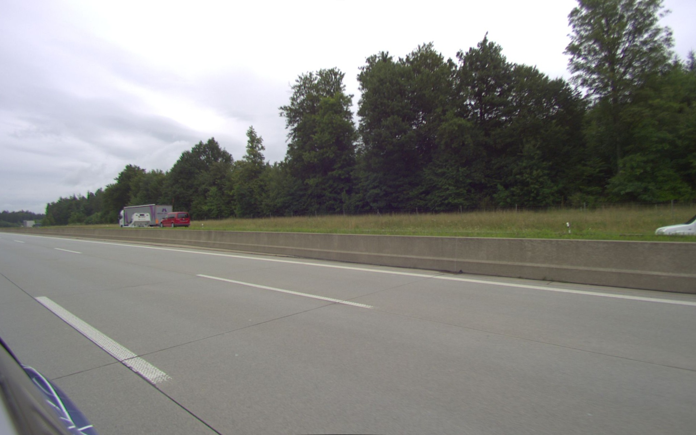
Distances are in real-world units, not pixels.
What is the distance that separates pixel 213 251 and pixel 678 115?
4551 cm

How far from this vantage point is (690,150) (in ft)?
124

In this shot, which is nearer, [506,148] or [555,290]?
[555,290]

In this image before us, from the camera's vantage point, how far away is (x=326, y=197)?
63.9m

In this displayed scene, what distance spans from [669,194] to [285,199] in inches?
2090

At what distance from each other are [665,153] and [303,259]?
135 feet

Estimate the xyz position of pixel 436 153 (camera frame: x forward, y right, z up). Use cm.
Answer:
(5496, 1421, 929)

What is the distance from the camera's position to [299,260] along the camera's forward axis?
13865 millimetres

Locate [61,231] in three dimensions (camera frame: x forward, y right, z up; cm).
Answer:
(4702, -3658, -192)

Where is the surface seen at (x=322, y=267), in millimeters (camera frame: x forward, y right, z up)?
(11565, -648, -1583)

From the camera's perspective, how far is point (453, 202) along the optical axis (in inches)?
1837

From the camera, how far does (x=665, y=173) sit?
116 feet

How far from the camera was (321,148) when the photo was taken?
7188 cm

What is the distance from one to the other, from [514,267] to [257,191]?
240 feet

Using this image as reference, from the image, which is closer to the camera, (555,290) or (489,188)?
(555,290)

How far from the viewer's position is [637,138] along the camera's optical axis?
36.8 meters

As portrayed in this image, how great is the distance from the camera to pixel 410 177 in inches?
2181

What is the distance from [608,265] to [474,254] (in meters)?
3.00

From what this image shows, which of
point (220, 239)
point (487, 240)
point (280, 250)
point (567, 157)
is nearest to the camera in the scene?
point (487, 240)

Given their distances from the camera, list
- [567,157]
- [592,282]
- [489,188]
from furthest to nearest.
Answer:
[489,188]
[567,157]
[592,282]

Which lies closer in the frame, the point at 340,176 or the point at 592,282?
the point at 592,282

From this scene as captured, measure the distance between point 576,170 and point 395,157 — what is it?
21.7m

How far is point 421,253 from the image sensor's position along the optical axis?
11.1 m
